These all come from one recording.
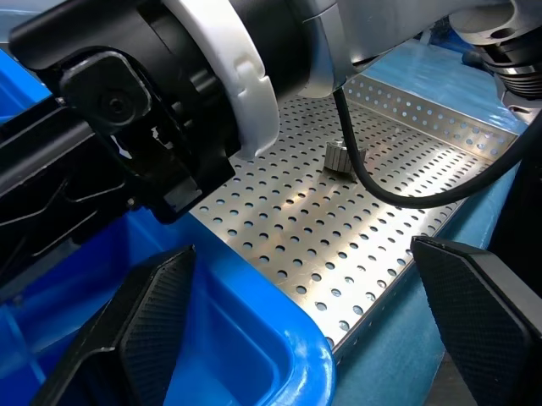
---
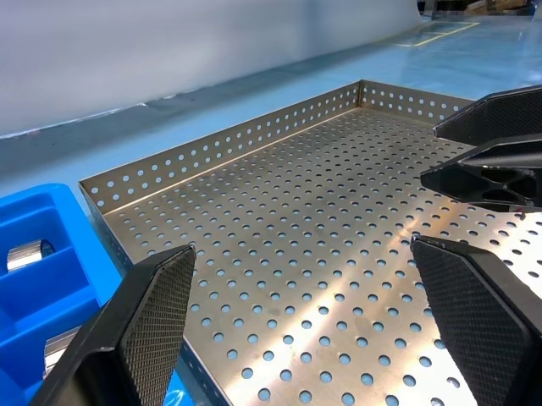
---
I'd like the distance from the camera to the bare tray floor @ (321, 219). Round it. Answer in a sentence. As far as I can tell, the bare tray floor @ (321, 219) is 11 in from the camera.
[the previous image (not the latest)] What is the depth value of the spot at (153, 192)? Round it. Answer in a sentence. In camera coordinates, the spot at (153, 192) has a depth of 4 in.
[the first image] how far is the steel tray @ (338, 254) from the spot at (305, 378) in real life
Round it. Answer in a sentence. The 3D distance between the spot at (305, 378) and the steel tray @ (338, 254) comes to 6 in.
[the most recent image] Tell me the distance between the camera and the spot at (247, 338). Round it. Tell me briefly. The camera depth at the spot at (247, 338) is 8 in.
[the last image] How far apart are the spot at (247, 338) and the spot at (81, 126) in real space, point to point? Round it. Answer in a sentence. Going straight from the spot at (247, 338) to the spot at (81, 126) covers 18 in.
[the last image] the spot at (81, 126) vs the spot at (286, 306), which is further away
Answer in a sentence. Seen from the camera, of the spot at (81, 126) and the spot at (286, 306) the further one is the spot at (81, 126).
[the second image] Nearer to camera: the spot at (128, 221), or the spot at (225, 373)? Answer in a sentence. Of the two, the spot at (128, 221) and the spot at (225, 373), the one nearest the camera is the spot at (225, 373).
